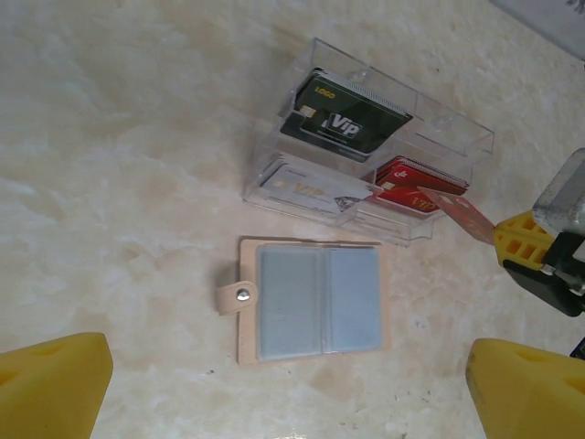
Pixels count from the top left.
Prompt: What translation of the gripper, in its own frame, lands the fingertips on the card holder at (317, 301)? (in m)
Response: 0.026 meters to the right, then 0.134 meters down, then 0.191 meters forward

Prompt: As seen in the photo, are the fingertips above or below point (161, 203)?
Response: below

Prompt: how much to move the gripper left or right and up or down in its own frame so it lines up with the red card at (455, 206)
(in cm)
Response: 13.2 centimeters to the right, then 4.1 centimeters down

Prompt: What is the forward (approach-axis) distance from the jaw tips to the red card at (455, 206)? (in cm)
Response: 19.3 centimeters

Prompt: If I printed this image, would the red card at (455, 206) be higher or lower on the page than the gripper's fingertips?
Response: higher

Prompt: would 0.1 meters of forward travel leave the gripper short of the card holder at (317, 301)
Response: yes

